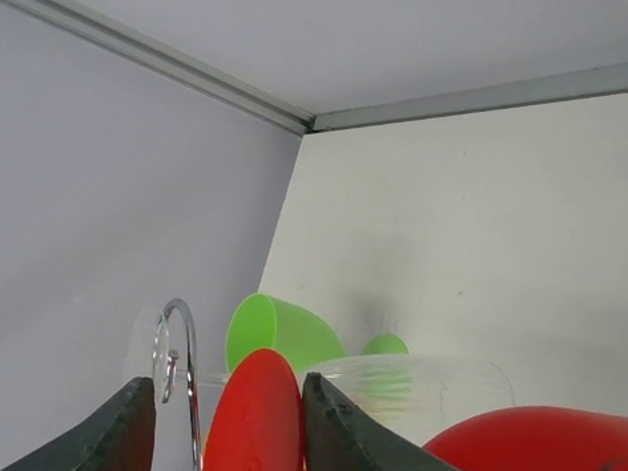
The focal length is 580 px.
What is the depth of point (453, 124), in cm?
58.8
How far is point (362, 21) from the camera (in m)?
0.520
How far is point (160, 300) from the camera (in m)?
0.802
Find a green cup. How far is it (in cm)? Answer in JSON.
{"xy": [273, 323], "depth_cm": 52.3}
